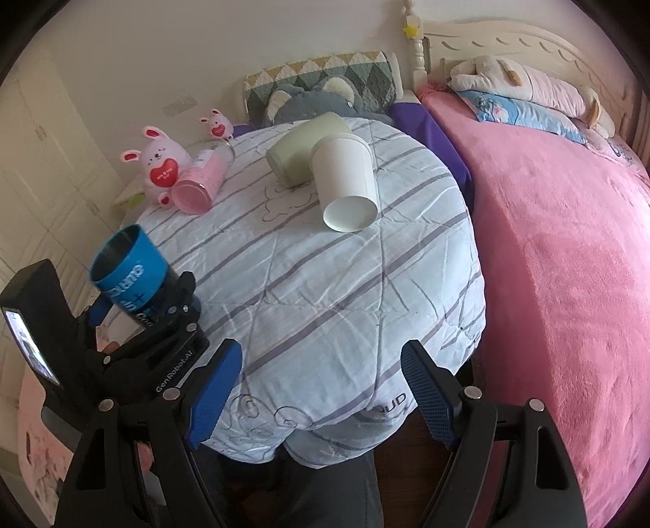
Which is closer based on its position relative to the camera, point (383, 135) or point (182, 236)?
point (182, 236)

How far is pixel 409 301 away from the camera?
19.3 centimetres

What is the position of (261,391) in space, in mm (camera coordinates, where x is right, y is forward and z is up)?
(-45, 176, -87)

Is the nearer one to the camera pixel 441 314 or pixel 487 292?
pixel 441 314

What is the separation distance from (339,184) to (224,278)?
0.149 metres

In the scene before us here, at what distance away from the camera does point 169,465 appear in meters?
0.043

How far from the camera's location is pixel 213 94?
1.015 meters

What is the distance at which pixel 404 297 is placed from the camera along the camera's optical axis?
19.5cm

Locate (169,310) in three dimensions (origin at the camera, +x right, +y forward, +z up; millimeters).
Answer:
(-103, 149, -22)

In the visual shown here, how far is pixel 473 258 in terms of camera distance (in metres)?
0.234

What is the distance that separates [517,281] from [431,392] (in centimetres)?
43.4

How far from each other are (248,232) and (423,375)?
24.8 centimetres

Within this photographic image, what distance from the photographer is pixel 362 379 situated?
0.171 metres

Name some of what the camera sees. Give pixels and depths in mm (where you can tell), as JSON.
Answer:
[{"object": "pink glass jar", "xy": [200, 181]}, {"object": "pale green cup", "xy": [296, 152], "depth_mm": 272}, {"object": "white paper cup", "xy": [346, 178], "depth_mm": 215}, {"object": "pink bed", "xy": [560, 251]}, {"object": "striped quilt", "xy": [325, 284], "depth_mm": 216}, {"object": "pink bunny toy", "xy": [159, 164], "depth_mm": 345}]

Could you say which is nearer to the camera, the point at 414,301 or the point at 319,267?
the point at 414,301

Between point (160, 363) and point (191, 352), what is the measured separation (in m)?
0.022

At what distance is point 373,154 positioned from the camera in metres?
0.324

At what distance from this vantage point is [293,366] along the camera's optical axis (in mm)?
182
